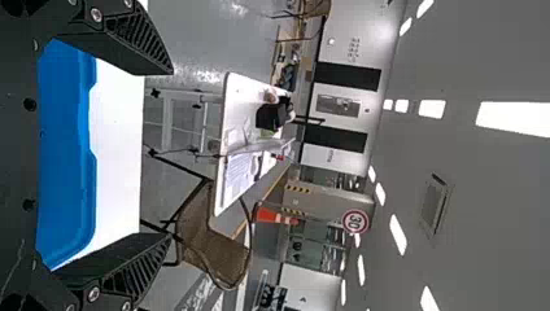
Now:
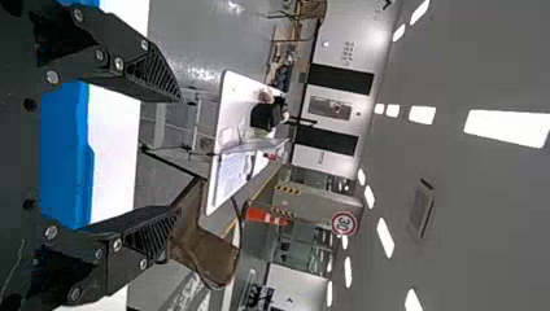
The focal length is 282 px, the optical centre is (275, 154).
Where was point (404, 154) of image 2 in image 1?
[414, 150]
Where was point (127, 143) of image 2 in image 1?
[131, 148]
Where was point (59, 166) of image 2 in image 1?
[63, 173]
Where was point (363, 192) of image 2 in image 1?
[374, 189]
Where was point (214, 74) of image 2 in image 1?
[220, 76]
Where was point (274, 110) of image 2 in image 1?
[279, 110]
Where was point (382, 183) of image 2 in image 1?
[391, 180]
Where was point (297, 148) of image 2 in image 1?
[306, 147]
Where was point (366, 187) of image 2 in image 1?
[377, 184]
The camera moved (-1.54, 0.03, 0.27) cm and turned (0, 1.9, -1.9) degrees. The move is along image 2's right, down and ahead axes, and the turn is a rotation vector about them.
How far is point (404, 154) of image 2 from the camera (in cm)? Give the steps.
Match in image 1: (414, 150)
Lens distortion: small
With the camera's turn undone = (414, 150) rotated by (0, -1.9, 1.9) degrees = (403, 154)
Parallax in x = 403 - 404 = -1 px, too small to triangulate
Estimated depth ≈ 525.4 cm
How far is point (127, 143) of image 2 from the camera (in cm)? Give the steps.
Match in image 1: (131, 148)
Lens distortion: small
With the camera's turn undone = (131, 148) rotated by (0, -1.9, 1.9) degrees = (119, 143)
Parallax in x = 119 - 127 = -8 px, too small to triangulate
Estimated depth ≈ 51.4 cm
